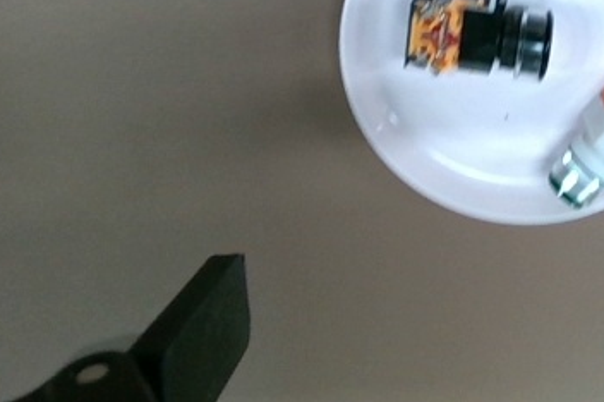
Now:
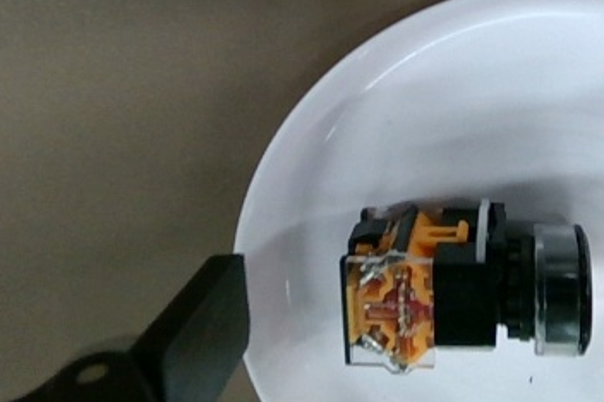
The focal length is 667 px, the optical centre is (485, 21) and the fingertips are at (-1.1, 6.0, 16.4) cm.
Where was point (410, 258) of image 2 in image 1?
[452, 6]
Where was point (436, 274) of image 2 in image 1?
[465, 16]
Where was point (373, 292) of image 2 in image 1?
[425, 26]
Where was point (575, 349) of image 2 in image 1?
[536, 77]
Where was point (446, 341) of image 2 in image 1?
[466, 57]
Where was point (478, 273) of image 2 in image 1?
[489, 18]
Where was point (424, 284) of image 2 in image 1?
[457, 23]
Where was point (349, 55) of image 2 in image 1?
out of view
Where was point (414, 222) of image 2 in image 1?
out of view
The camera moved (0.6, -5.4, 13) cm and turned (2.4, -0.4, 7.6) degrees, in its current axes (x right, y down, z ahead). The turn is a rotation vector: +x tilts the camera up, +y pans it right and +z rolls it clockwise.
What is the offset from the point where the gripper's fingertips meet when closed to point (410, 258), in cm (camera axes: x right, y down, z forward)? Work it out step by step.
Same point in image 1: (452, 6)
Lens distortion: small
Without the rotation = (452, 6) rotated by (-2.4, 0.4, -7.6) degrees = (457, 38)
Shift in y = 38 - 258 = -220 px
Pixels from centre = 38 - 21 = 17 px
Depth = (focal length * move down - pixels from centre * move ahead) / shift = (667 * (-5.4) - 17 * 13) / (-220) = (-3601.8 - 221) / (-220) = -3822.8 / (-220) = 17.4 cm
Right of the camera = (x - centre x) * depth / focal length = (410 - 485) * 17.4 / 667 = -2.0 cm
Down from the camera = (y - centre y) * depth / focal length = (258 - 21) * 17.4 / 667 = 6.2 cm
From the fingertips = (right, down, depth) - fingertips = (-2.0, 6.2, 17.4) - (-1.1, 6.0, 16.4) = (-0.9, 0.2, 1.0) cm
Between the fingers? maybe
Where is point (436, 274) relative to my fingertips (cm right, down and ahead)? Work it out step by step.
Same point in image 1: (465, 16)
Lens distortion: small
Without the rotation = (465, 16) rotated by (-2.4, 0.4, -7.6) degrees = (471, 46)
Shift in y = 46 - 274 = -228 px
Pixels from centre = 46 - 21 = 25 px
Depth = (focal length * move down - pixels from centre * move ahead) / shift = (667 * (-5.4) - 25 * 13) / (-228) = (-3601.8 - 325) / (-228) = -3926.8 / (-228) = 17.2 cm
Right of the camera = (x - centre x) * depth / focal length = (436 - 485) * 17.2 / 667 = -1.3 cm
Down from the camera = (y - centre y) * depth / focal length = (274 - 21) * 17.2 / 667 = 6.5 cm
From the fingertips = (right, down, depth) - fingertips = (-1.3, 6.5, 17.2) - (-1.1, 6.0, 16.4) = (-0.2, 0.5, 0.8) cm
Between the fingers? maybe
